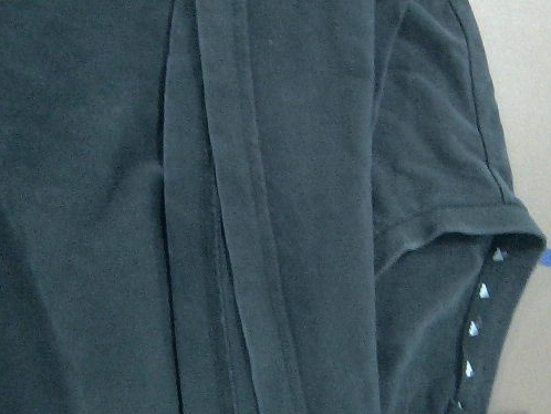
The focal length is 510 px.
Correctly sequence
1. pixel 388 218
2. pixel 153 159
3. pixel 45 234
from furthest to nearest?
pixel 388 218
pixel 153 159
pixel 45 234

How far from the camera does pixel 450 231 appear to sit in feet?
0.843

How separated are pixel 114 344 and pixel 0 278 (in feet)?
0.173

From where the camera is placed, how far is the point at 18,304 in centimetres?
20.4

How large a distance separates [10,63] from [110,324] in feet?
0.392

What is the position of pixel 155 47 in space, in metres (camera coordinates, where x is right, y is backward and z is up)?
(-0.056, -0.241, 0.075)

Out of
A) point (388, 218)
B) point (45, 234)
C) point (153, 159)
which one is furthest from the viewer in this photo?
point (388, 218)

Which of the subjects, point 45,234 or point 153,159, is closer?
point 45,234

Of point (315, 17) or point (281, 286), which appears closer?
point (281, 286)

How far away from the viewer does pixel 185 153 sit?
9.28 inches

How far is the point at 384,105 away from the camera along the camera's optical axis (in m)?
0.264

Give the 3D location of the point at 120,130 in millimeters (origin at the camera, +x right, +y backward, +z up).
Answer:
(-68, -225, 34)

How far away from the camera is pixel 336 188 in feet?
0.823

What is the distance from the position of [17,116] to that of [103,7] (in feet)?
0.212

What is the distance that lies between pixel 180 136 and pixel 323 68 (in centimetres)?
8.1

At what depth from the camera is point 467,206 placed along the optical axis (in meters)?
0.257

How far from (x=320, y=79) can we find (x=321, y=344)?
13.0cm

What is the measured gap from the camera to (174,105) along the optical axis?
0.781 ft

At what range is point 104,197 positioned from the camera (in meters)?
0.220

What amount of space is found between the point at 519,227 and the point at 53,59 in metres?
0.233

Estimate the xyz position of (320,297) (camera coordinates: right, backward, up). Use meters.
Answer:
(0.021, -0.240, -0.043)

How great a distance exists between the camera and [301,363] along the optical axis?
23.3cm
